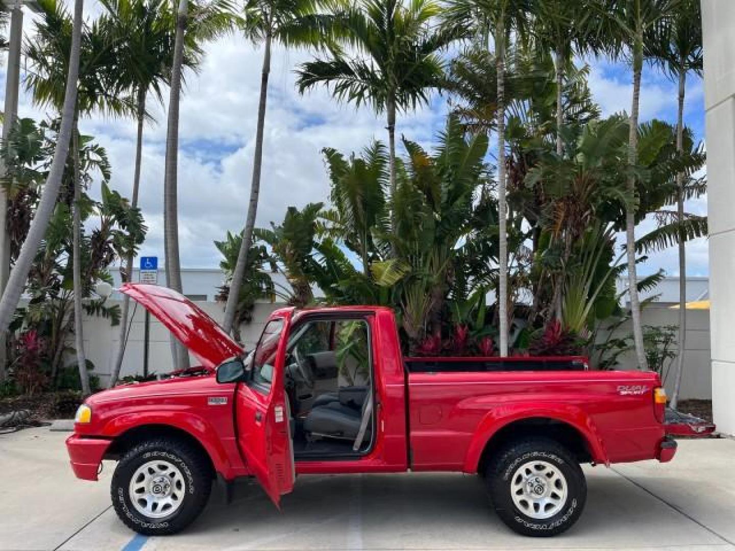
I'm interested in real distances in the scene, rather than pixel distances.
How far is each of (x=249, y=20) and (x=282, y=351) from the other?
8.91 m

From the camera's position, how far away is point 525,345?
12.2 m

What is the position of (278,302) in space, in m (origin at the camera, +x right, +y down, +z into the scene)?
(-1.90, 0.57, 14.27)

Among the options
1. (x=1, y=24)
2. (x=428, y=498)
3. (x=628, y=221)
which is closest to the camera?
(x=428, y=498)

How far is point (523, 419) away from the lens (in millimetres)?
5391

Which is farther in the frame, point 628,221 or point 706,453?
point 628,221

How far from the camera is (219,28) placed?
40.6ft

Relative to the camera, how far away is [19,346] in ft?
43.8

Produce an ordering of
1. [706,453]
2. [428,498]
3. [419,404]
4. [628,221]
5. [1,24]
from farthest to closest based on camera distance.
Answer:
[1,24] > [628,221] > [706,453] > [428,498] > [419,404]

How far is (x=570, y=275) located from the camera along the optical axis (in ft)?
39.4

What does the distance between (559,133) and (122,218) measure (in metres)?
8.29

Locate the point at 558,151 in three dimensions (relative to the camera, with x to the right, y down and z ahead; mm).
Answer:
(3456, -2247, 12039)

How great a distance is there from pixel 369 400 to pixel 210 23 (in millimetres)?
9068

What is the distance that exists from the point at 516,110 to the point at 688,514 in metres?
7.27

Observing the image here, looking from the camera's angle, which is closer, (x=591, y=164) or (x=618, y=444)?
(x=618, y=444)

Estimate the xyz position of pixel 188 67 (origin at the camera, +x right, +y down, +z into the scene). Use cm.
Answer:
(-365, -425, 1357)

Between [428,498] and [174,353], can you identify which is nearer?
[428,498]

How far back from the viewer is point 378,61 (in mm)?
12914

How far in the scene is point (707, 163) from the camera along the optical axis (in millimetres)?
9914

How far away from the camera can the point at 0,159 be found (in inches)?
482

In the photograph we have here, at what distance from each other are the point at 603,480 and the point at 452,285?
605 centimetres

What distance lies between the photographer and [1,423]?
1063cm

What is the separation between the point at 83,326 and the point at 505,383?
11.1 metres
